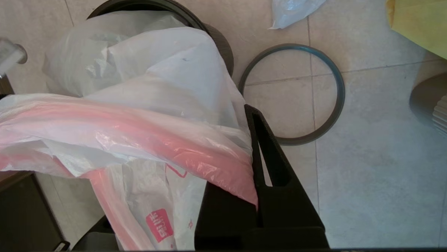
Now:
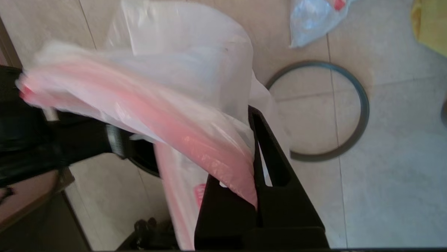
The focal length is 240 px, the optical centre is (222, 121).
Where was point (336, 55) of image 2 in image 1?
[315, 39]
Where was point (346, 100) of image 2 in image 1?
[323, 84]
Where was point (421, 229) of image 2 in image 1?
[387, 211]
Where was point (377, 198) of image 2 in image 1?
[349, 181]
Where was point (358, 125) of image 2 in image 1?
[333, 110]
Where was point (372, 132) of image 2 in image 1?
[347, 116]
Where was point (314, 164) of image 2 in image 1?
[291, 148]
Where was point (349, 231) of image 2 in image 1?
[322, 214]
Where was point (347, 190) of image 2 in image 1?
[321, 173]
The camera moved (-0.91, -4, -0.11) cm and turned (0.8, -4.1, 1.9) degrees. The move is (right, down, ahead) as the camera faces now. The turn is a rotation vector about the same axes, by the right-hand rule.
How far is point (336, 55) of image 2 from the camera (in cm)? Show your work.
Match in image 1: (315, 39)
Lens distortion: small
With the camera's turn undone = (315, 39) rotated by (-0.8, 4.1, -1.9) degrees = (332, 37)
Shift in y = 37 - 55 = -18 px
Pixels from centre = 37 - 121 = -84 px
Depth = (focal length * move down - pixels from centre * move ahead) / shift = (240 * (-4) - (-84) * (-0.11)) / (-18) = (-960 - 9.24) / (-18) = -969.24 / (-18) = 53.8 cm
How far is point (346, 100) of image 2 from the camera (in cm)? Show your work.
Match in image 1: (323, 84)
Lens distortion: small
With the camera's turn undone = (323, 84) rotated by (-0.8, 4.1, -1.9) degrees = (342, 83)
Shift in y = 83 - 100 = -17 px
Pixels from centre = 83 - 121 = -38 px
Depth = (focal length * move down - pixels from centre * move ahead) / shift = (240 * (-4) - (-38) * (-0.11)) / (-17) = (-960 - 4.18) / (-17) = -964.18 / (-17) = 56.7 cm
